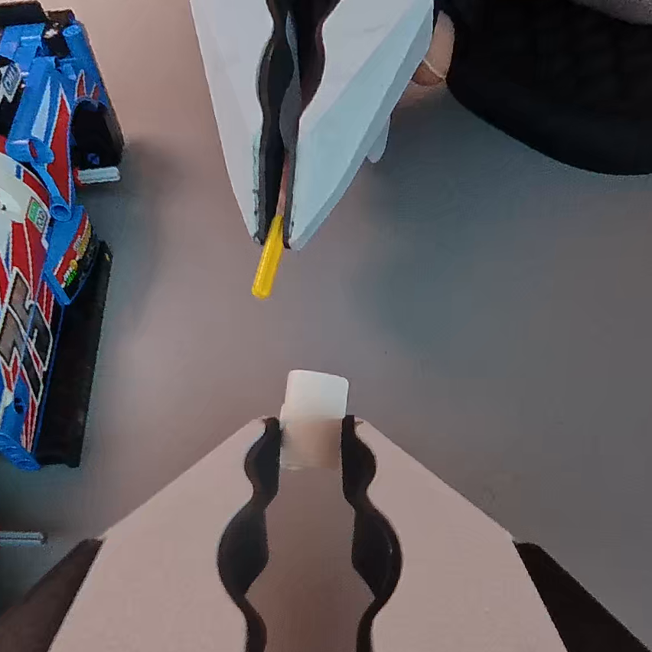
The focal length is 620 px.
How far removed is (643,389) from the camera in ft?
0.65

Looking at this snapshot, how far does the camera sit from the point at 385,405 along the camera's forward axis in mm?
200

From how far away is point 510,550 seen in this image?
0.09m

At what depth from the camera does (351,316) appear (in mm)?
227

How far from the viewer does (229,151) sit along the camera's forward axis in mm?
175

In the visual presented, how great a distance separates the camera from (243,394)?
0.681ft

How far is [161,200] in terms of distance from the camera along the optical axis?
0.28 m

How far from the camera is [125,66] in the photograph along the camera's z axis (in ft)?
1.14

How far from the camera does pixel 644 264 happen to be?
23.2cm
